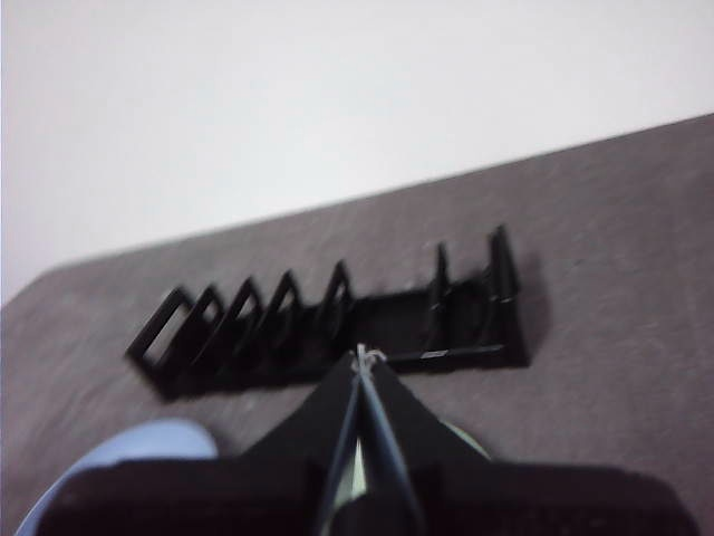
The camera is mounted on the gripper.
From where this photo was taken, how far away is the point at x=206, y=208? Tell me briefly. Roughly 921 millimeters.
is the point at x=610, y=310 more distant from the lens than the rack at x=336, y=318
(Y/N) N
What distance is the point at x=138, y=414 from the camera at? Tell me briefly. 568 millimeters.
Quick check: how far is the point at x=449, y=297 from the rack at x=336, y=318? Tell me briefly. Best guess: 123 millimeters.
